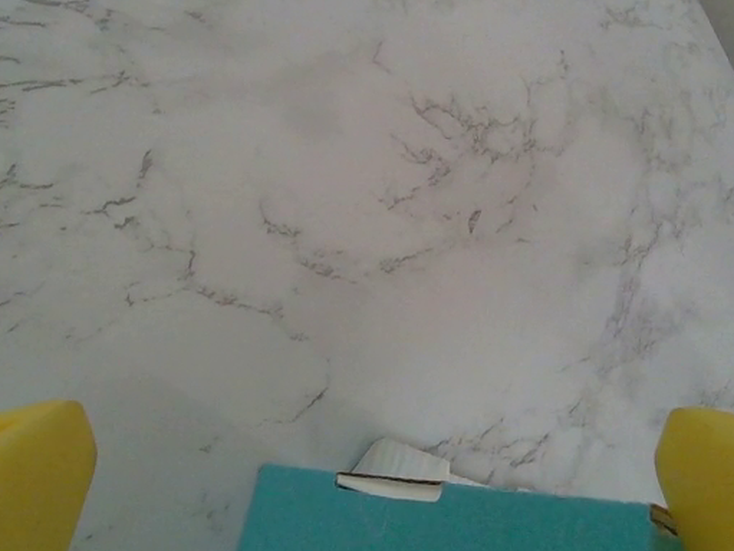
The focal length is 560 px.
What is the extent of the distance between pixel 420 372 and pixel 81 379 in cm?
12.4

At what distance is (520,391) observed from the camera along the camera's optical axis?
0.851ft

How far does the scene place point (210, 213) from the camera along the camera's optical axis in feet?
0.632

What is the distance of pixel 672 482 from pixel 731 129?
1.632 ft

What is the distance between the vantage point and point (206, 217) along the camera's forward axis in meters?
0.192

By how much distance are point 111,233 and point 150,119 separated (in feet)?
0.140

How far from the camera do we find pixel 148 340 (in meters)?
0.173

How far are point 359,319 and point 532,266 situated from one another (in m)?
0.111

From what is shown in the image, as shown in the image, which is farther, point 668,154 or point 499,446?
point 668,154

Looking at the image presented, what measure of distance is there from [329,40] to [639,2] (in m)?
0.320

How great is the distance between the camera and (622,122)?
371 millimetres

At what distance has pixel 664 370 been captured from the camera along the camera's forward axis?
1.086 ft

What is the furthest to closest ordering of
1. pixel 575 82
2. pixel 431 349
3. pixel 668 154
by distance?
pixel 668 154, pixel 575 82, pixel 431 349

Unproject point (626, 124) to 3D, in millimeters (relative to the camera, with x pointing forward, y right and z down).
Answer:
(373, 175, -102)

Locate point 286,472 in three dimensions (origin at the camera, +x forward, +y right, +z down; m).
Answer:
(0.165, -0.023, 0.058)

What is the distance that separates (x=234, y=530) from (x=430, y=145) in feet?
0.585

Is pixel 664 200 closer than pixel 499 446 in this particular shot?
No

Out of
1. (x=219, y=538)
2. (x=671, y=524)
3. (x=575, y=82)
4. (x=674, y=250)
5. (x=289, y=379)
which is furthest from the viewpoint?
(x=674, y=250)

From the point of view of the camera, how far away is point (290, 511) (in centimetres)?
15.6

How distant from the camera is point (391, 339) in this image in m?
0.224

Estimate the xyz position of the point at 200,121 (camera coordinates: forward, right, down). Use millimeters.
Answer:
(198, -59, -55)

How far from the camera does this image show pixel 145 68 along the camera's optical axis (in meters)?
0.191

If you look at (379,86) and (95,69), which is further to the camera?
(379,86)
